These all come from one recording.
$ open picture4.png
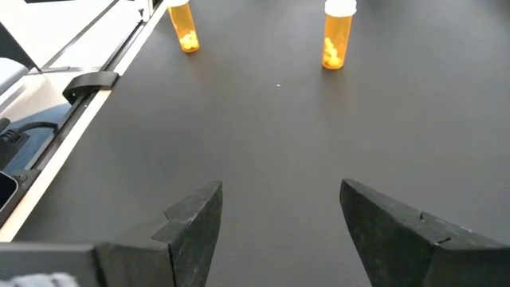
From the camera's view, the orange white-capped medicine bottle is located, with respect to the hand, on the left.
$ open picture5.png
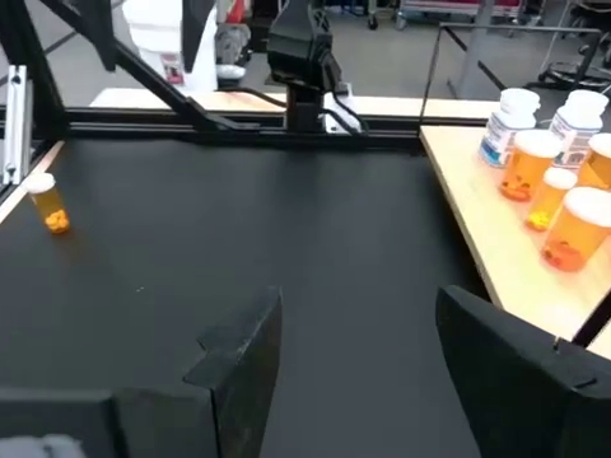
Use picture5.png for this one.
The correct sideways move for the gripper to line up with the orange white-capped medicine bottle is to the right.
